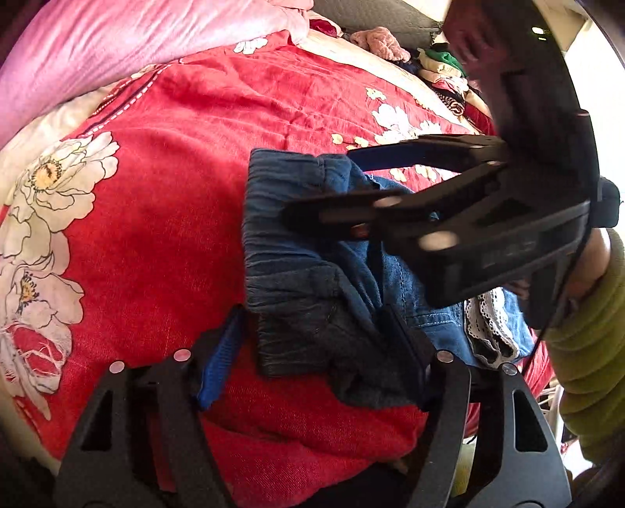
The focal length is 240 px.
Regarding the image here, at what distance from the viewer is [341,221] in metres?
0.084

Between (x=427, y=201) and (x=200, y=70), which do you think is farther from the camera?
(x=200, y=70)

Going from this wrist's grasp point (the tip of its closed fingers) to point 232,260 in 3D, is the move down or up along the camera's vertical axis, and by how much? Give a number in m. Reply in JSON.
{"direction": "up", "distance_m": 0.029}

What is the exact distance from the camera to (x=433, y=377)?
0.066 metres

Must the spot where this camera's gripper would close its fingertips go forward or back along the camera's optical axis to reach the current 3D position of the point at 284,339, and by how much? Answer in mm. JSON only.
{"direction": "back", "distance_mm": 27}

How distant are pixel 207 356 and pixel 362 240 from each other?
0.230 ft

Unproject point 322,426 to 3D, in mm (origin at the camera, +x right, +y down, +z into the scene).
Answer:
(5, 84, 92)

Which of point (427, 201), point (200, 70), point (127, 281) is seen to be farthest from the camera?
point (200, 70)

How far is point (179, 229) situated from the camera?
0.121 metres

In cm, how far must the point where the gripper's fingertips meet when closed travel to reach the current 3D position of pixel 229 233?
6.4

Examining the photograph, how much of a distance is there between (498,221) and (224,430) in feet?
0.420

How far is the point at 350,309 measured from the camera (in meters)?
0.093

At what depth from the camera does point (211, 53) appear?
0.922 feet

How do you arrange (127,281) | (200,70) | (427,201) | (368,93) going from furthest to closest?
(368,93) → (200,70) → (127,281) → (427,201)

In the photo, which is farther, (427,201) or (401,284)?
(401,284)

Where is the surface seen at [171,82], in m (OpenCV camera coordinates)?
(-0.153, -0.182, 0.181)

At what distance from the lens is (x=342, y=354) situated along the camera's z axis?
9.9 centimetres

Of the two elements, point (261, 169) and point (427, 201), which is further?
point (261, 169)

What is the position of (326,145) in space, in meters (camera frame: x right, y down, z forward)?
(0.014, -0.105, 0.228)

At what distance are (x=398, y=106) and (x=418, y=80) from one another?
4.350 feet

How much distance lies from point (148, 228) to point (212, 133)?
106 millimetres

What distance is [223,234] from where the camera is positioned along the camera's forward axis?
130mm

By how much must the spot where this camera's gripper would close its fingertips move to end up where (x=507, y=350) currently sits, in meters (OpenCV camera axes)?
(0.168, 0.052, 0.012)

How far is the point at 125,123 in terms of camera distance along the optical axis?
0.149 metres

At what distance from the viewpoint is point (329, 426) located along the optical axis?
0.306 ft

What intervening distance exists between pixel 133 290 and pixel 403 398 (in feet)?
0.508

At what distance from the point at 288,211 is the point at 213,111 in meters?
0.185
